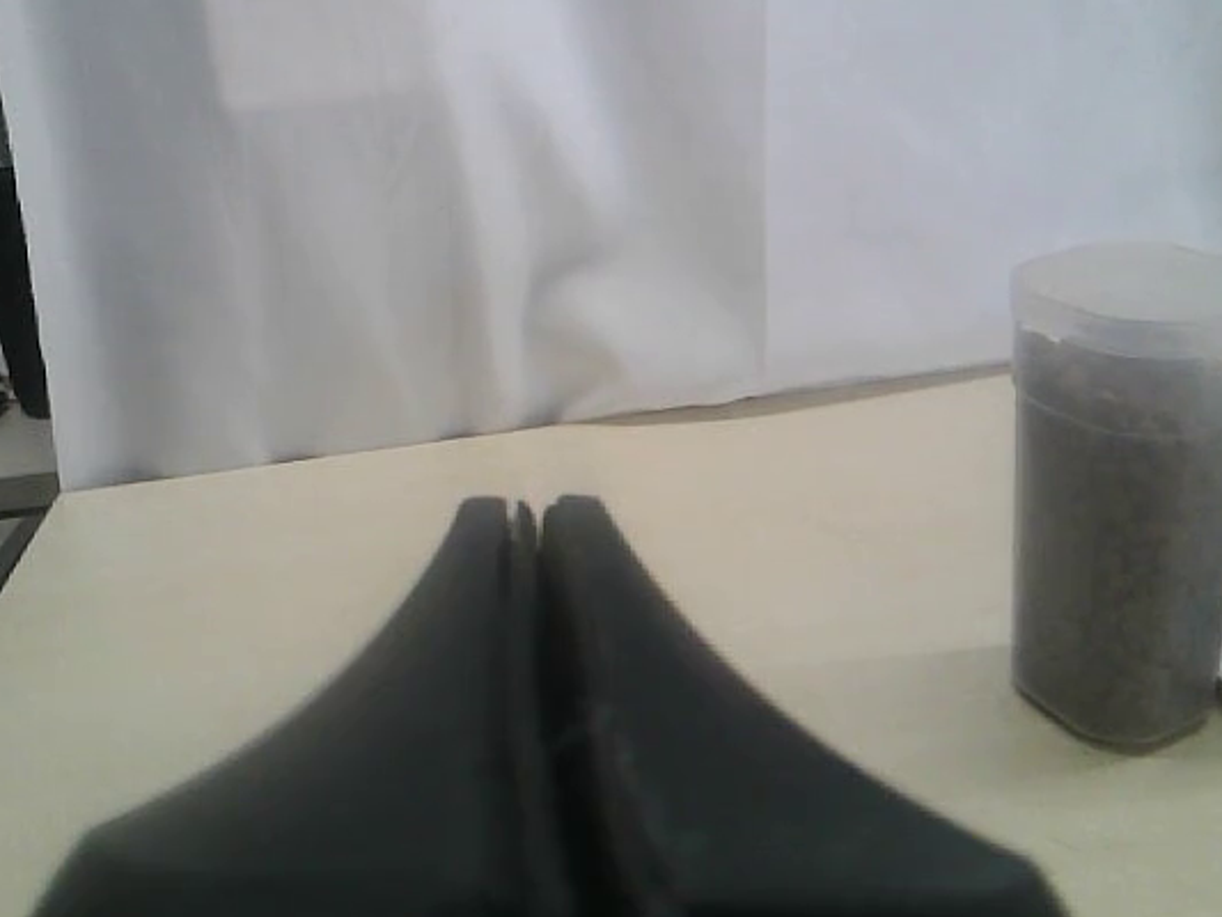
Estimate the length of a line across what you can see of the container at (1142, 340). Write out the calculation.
Real span ~ 19.0 cm
Edges: (1146, 244), (1146, 746)
Apparent span = 746 - 244 = 502 px
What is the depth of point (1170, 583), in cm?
40.6
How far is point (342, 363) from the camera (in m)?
0.712
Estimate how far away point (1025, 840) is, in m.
0.399
